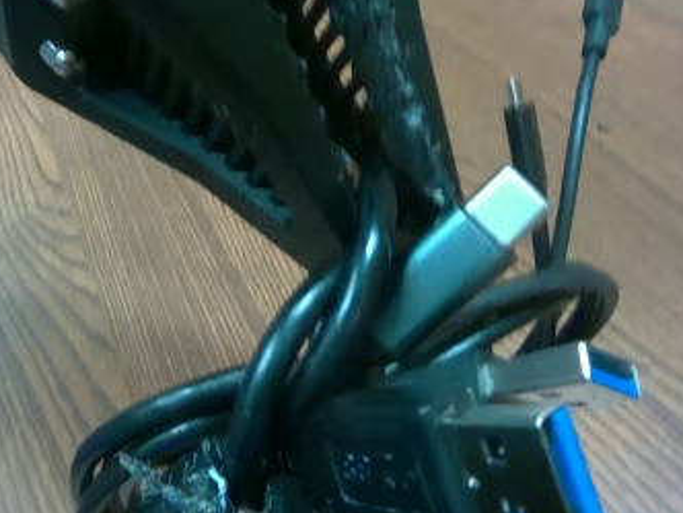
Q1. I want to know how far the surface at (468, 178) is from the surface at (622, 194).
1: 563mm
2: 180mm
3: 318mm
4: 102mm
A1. 4

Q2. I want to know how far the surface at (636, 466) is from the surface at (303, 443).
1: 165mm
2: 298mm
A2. 2

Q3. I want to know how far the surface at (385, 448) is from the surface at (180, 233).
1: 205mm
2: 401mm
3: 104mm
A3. 2

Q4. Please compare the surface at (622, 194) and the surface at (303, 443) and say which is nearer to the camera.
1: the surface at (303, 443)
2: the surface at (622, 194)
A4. 1

